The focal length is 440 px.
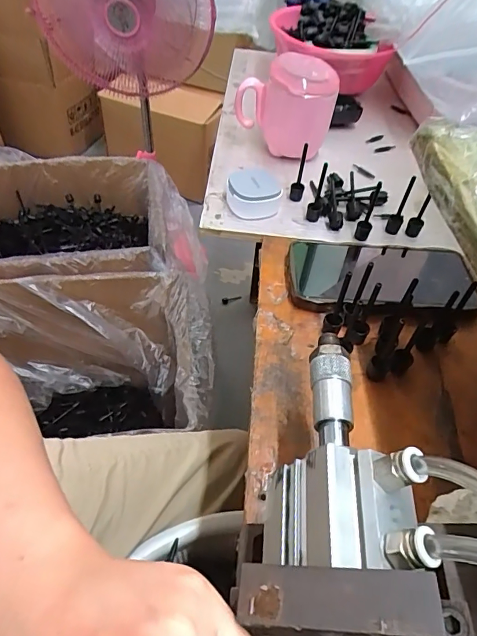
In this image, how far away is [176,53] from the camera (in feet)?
3.24

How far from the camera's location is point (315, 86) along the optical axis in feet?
1.53

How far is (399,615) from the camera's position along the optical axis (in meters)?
0.15

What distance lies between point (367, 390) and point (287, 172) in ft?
0.98

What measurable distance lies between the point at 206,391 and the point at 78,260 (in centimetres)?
35.3

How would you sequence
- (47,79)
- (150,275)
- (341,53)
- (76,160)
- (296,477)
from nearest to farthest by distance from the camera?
(296,477)
(341,53)
(150,275)
(76,160)
(47,79)

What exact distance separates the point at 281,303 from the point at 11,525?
25.5cm

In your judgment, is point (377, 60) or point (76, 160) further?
point (76, 160)

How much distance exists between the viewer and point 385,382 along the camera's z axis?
33.5 centimetres

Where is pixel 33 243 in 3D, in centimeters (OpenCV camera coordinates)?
(-44.5, -16.1, 96.3)

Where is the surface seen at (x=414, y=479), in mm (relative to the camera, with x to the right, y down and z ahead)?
(73, 67, 184)

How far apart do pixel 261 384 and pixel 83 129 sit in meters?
1.67

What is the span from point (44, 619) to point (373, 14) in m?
0.71

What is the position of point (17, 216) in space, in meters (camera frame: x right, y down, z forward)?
(-0.515, -0.237, 1.034)

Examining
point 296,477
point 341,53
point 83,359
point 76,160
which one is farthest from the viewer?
point 76,160

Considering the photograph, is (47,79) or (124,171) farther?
(47,79)

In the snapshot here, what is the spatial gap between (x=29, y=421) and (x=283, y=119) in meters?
0.41

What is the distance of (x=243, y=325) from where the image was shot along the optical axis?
1.30 meters

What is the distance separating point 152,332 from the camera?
814 mm

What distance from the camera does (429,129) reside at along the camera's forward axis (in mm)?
298

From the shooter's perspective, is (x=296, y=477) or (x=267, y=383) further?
(x=267, y=383)

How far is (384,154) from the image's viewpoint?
0.57 m

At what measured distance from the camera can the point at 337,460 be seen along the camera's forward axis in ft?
0.64
